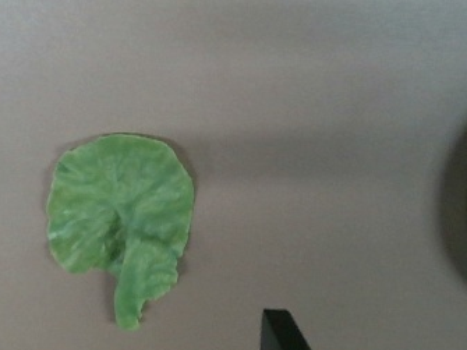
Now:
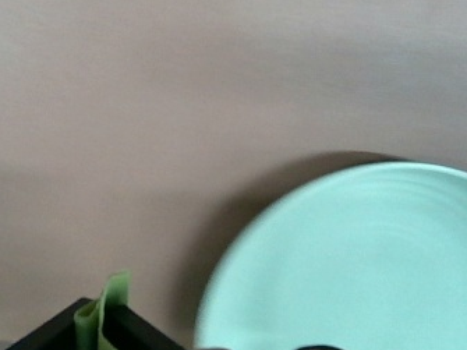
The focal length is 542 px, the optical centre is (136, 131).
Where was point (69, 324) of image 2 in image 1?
on the gripper
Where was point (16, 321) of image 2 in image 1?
[305, 208]
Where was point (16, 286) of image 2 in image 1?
[305, 181]
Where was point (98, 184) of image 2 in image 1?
[369, 97]
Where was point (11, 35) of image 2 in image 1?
out of view
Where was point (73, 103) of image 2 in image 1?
[352, 37]
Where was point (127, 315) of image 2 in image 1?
on the gripper
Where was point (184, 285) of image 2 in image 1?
[432, 170]
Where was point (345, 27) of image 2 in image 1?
out of view
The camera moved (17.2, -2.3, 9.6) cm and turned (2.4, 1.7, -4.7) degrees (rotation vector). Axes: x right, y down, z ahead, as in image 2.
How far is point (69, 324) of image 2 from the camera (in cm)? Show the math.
In image 1: it moves with the camera, so can't triangulate
Depth by eye ≈ 13.5 cm
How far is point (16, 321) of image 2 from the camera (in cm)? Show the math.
In image 1: (305, 208)
Lens distortion: small
Without the rotation = (305, 208) rotated by (-2.4, -1.7, 4.7) degrees = (281, 243)
Parallax in x = 281 - 16 = 265 px
Pixels from centre = 281 - 136 = 145 px
Depth = (focal length × move right - pixels from centre × move ahead) / parallax = (542 × 17.2 - 145 × 9.6) / 265 = (9322.4 - 1392) / 265 = 7930.4 / 265 = 29.9 cm
